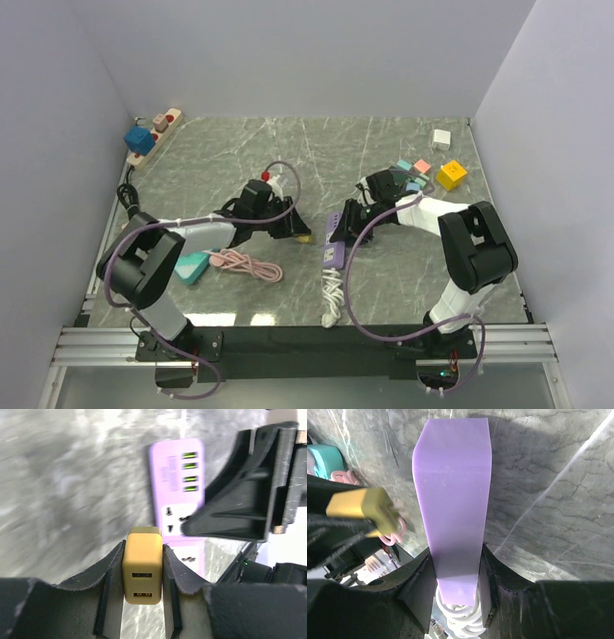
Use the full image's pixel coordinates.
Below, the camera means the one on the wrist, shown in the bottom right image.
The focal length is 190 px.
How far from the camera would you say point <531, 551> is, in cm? 13.8 cm
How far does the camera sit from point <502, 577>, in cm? 8.0 cm
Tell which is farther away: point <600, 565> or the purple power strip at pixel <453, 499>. point <600, 565>
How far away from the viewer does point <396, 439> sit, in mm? 179 mm
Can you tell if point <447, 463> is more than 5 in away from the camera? no
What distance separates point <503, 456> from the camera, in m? 0.108 m
